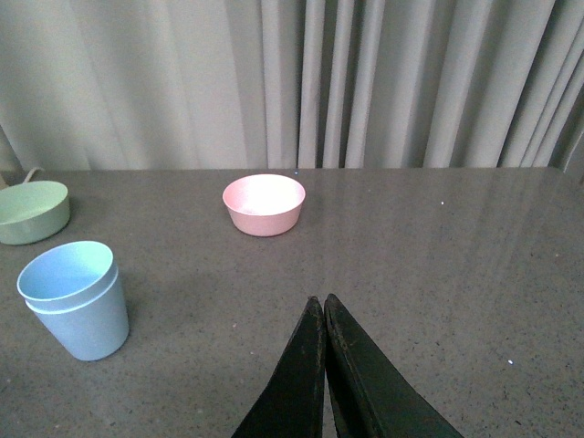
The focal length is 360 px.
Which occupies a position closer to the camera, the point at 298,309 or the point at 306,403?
the point at 306,403

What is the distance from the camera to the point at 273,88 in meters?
0.610

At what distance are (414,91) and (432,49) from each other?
0.070 meters

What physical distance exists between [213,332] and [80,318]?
0.407 feet

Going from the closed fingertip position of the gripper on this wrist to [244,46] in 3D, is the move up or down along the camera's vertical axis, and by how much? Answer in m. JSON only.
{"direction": "up", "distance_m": 0.308}

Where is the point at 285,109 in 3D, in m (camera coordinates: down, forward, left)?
(-0.199, 0.637, 0.013)

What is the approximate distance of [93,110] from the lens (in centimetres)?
65.8

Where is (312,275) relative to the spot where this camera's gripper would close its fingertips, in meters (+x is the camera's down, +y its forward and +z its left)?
(0.041, 0.349, -0.017)

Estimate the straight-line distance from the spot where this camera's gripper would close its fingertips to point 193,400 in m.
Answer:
0.269

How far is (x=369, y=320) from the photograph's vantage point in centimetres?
38.9

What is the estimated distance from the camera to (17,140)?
696mm

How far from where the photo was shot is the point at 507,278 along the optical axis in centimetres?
44.4

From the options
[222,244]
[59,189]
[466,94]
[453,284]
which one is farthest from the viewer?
[466,94]

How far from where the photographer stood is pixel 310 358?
73 millimetres

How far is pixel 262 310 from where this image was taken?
0.402m

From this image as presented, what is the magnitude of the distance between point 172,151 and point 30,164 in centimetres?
29.6

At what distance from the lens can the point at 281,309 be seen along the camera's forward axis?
0.402m

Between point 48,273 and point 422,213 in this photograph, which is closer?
point 48,273

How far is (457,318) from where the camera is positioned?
0.392 metres

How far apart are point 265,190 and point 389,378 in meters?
0.529

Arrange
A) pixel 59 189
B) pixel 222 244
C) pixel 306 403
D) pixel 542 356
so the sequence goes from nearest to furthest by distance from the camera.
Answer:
pixel 306 403
pixel 542 356
pixel 222 244
pixel 59 189

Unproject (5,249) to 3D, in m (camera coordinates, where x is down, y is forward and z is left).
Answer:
(0.036, 0.494, 0.395)

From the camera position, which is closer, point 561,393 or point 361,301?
point 561,393

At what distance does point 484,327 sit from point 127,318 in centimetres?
37.3

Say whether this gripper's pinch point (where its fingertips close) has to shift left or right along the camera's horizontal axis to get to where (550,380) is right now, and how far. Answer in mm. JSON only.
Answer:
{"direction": "right", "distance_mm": 229}

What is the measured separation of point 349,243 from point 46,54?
59.1cm

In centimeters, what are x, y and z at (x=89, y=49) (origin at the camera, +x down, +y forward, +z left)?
(-28.6, 59.1, 33.3)
